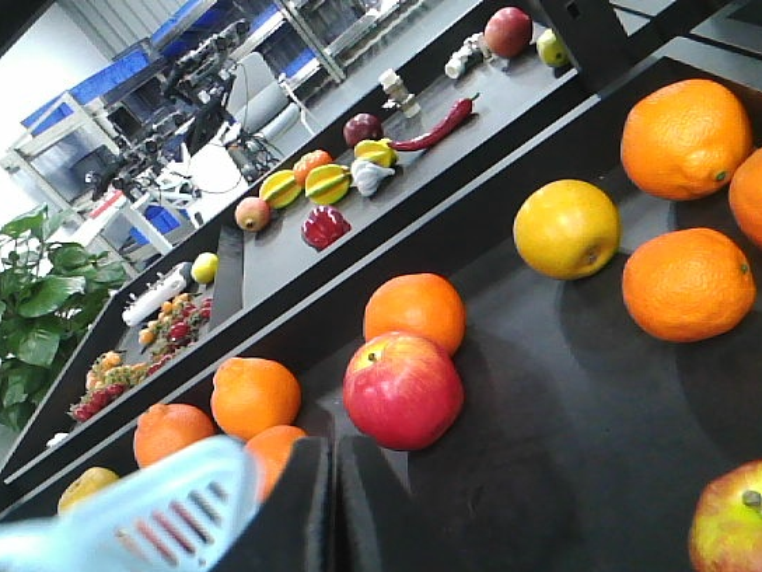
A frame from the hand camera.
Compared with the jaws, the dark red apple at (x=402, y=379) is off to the right.
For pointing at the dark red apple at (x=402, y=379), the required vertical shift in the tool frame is down.
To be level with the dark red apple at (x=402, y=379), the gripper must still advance 0.374 m.
